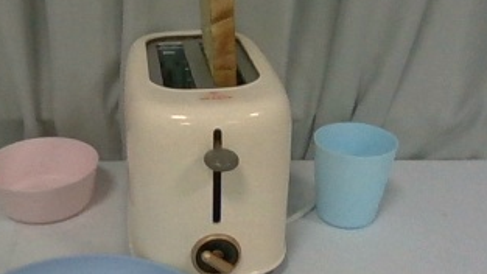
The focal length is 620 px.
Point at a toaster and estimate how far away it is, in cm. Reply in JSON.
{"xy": [207, 145], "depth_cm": 44.7}
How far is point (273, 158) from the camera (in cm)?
46.7
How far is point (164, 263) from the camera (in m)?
0.50
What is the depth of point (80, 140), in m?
0.67
